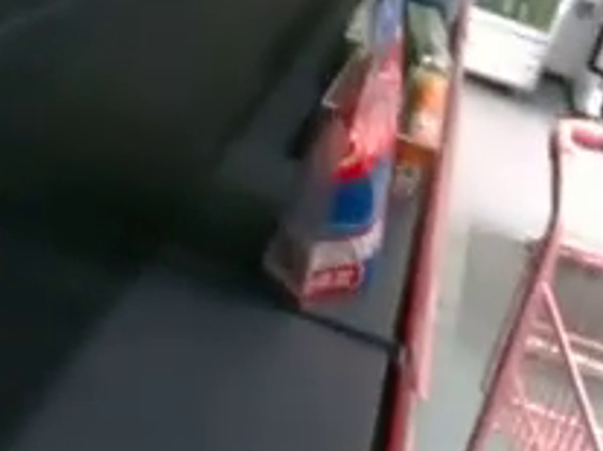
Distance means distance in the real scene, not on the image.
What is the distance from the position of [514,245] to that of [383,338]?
8.627 feet

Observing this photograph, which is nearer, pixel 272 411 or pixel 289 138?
pixel 272 411

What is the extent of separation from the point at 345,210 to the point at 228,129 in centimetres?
22.2

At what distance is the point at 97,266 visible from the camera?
47.5cm

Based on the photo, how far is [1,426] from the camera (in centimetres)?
35.2

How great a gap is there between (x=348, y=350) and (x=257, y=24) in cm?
55.3

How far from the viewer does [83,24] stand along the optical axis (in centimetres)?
72.7

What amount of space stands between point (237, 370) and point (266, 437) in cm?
4.4

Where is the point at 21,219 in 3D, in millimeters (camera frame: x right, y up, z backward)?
(-146, 2, -493)

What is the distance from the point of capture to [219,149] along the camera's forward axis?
0.656 m

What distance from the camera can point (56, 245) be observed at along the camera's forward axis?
18.94 inches

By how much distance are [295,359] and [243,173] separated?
0.205 metres

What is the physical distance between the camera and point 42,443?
349 mm

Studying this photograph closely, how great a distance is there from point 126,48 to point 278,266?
1.071 ft

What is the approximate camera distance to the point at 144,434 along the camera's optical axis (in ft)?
1.219

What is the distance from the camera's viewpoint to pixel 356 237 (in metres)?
0.512

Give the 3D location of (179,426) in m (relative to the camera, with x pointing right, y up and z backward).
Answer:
(-0.050, -0.082, -0.384)

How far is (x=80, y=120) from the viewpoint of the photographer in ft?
2.040

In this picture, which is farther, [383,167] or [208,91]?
[208,91]

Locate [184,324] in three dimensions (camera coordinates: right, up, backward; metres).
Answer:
(-0.056, -0.048, -0.453)

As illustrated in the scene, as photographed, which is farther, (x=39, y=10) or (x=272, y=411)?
(x=39, y=10)
